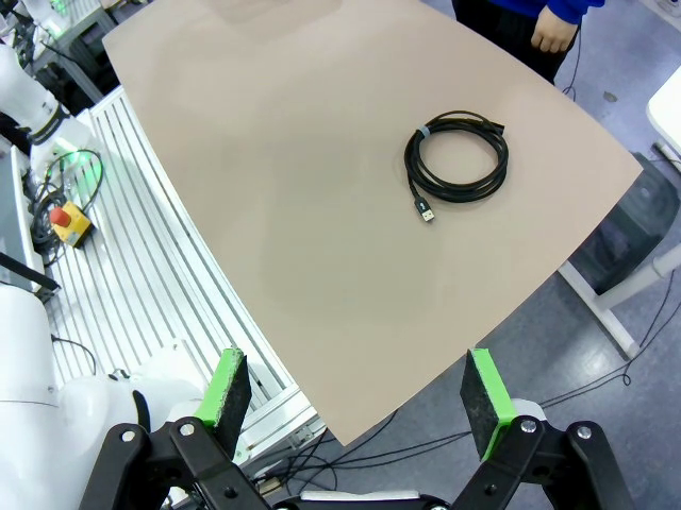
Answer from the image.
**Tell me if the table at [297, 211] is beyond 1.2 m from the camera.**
No

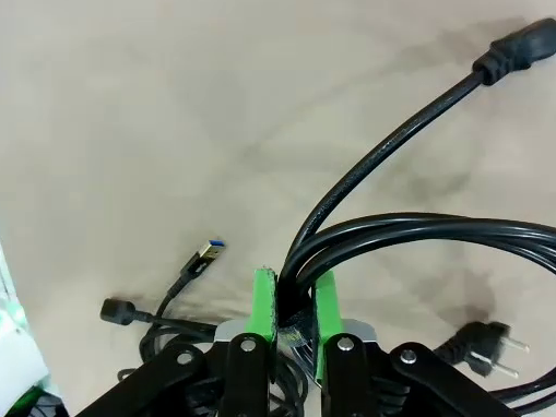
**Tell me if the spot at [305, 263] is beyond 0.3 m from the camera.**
No

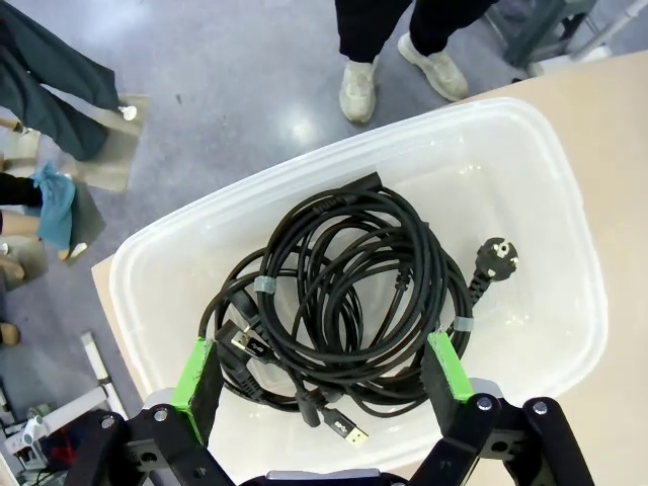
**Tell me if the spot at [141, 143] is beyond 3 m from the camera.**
No

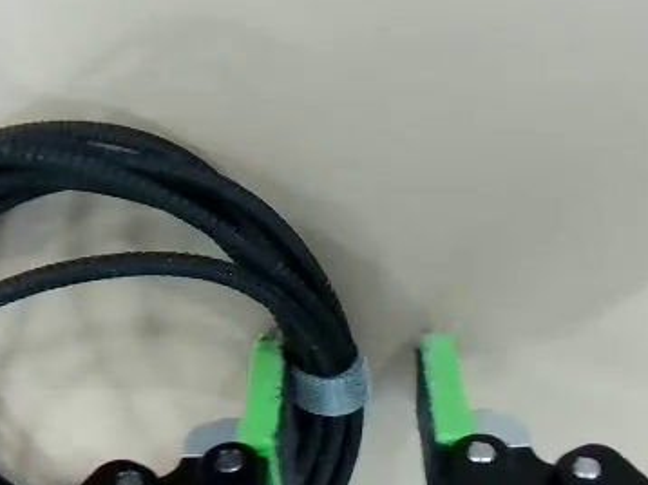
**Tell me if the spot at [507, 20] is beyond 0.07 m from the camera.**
Yes

